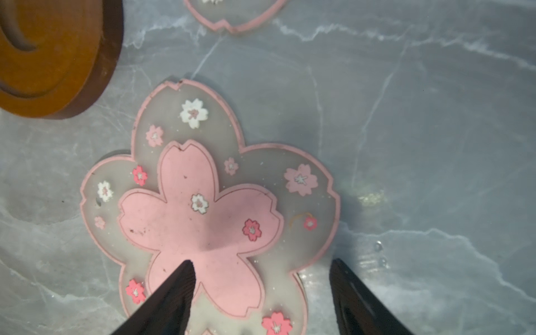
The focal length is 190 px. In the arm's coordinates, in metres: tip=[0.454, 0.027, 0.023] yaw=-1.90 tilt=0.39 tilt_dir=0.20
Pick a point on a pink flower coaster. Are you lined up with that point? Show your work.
Pink flower coaster: at (179, 210)
Spot straight below the gripper: (263, 257)
Error right in the image ≈ -0.050 m
Error up in the image ≈ 0.022 m
Image right, in the arm's axes = (cos(yaw), sin(yaw)) = (cos(-1.90), sin(-1.90)) = (-0.323, -0.946)
Image up, in the arm's axes = (-sin(yaw), cos(yaw)) = (0.946, -0.323)
Move = error right · image right + error up · image up = -0.050 · (-0.323, -0.946) + 0.022 · (0.946, -0.323) = (0.037, 0.040) m
New position = tip + move = (0.454, 0.027) + (0.037, 0.040) = (0.491, 0.067) m
Distance to move = √(0.037² + 0.040²) = 0.054 m
Lined up (within 0.02 m)? 0.054 ≥ 0.02, so no
